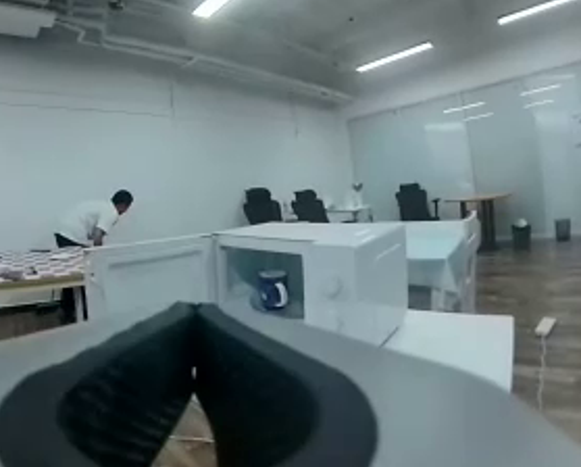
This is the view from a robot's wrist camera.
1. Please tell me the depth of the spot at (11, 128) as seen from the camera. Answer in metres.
2.26m.
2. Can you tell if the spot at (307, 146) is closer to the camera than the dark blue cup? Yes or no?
No.
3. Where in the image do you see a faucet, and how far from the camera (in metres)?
I can't see the faucet here.
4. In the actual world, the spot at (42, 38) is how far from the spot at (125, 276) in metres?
3.57m.
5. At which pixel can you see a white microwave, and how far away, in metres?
(330, 267), 0.68m
